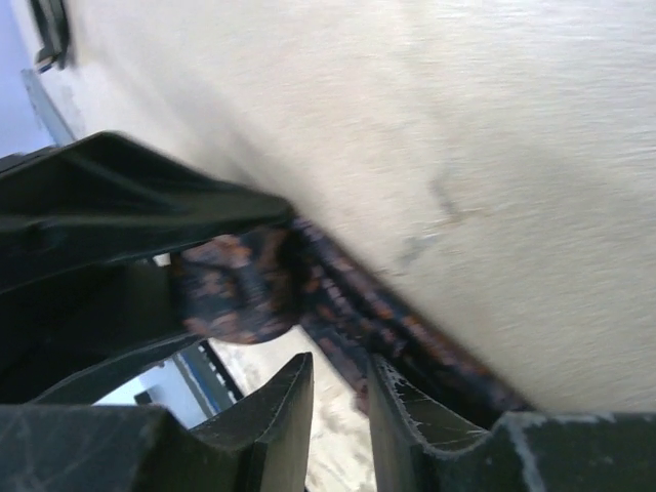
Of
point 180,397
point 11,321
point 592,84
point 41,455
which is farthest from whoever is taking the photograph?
point 180,397

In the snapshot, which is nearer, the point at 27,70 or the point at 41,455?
the point at 41,455

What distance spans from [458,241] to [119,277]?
138mm

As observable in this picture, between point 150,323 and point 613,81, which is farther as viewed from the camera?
point 150,323

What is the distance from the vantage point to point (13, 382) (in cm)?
14.6

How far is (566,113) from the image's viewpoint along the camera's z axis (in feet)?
0.258

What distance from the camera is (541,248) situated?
92mm

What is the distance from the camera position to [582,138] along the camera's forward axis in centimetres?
7.8

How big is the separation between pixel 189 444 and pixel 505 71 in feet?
0.273

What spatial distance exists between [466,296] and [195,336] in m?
0.106

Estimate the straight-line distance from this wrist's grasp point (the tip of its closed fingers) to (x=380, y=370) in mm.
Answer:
27

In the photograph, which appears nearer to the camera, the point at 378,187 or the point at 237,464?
the point at 237,464

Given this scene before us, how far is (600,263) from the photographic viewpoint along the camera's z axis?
0.083 meters

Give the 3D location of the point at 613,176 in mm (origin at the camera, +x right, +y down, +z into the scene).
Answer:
(50, -12, 76)

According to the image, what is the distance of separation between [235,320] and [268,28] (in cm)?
9.9

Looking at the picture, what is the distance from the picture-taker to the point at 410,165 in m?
0.115

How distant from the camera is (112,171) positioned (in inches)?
6.75

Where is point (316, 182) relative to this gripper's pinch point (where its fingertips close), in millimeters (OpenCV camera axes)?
(-7, -59, 8)

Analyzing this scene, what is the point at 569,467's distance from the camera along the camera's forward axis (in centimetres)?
3.0

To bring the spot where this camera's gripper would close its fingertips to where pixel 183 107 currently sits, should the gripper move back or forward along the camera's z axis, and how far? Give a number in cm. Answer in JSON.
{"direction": "forward", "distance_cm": 8.2}

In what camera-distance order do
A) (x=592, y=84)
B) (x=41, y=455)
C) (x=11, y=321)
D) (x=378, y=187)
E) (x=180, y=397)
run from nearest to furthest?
(x=41, y=455), (x=592, y=84), (x=378, y=187), (x=11, y=321), (x=180, y=397)

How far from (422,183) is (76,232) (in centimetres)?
10.0

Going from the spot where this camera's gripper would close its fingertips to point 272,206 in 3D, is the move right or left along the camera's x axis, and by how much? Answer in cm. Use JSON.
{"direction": "left", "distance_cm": 2.3}

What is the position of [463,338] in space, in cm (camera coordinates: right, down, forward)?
(3.7, 2.6, 12.1)

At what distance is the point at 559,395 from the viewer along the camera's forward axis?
0.101m

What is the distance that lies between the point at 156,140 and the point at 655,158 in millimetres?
276

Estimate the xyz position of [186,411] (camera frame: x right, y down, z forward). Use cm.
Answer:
(-17.5, 20.5, 55.2)
